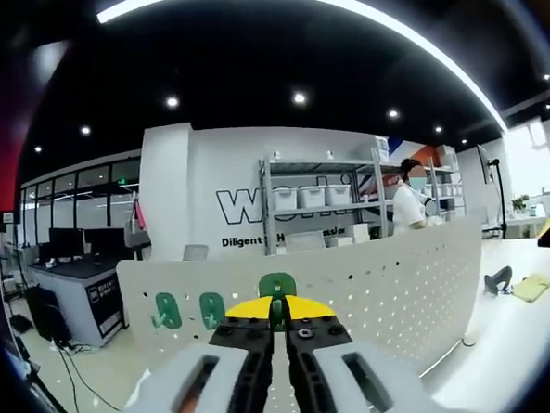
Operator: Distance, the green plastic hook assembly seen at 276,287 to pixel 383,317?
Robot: Approx. 0.20m.
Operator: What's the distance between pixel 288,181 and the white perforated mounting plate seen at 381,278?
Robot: Approx. 2.62m.
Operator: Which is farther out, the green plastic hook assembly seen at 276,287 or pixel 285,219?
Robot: Pixel 285,219.
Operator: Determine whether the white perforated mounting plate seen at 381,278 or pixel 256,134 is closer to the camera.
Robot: The white perforated mounting plate seen at 381,278.
